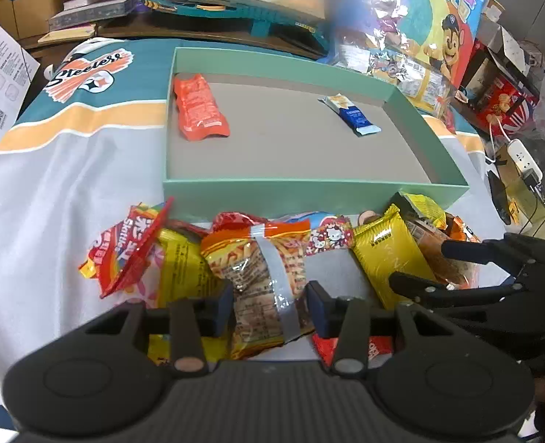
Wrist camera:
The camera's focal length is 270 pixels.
**Question:** Give me the range from the camera to the green box near (313, 188).
**Answer:** 22.7 centimeters

**Question:** Could you estimate how far the blue bar near (353, 113) is from the camera?
**Answer:** 37.5 centimeters

**Question:** Is pixel (190, 1) nearer to the camera than the orange noodle-snack packet near (262, 267), or the other way round?
**Answer:** the orange noodle-snack packet near (262, 267)

**Question:** Where along the depth axis is the orange pouch near (198, 108), counting from the camera?
**Answer:** 29.2 centimeters

**Question:** Tell me the distance from the viewpoint to pixel (246, 286).
**Answer:** 15.5 centimeters

